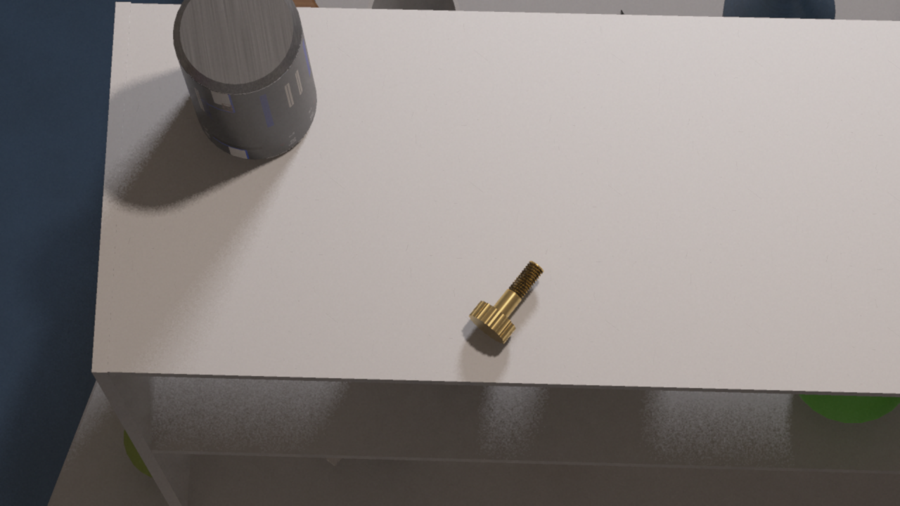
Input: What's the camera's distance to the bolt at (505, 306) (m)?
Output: roughly 1.77 meters
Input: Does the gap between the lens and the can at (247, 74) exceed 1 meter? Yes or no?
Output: yes
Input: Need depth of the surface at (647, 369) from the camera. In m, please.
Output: roughly 1.77 meters
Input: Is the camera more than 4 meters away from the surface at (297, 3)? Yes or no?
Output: no
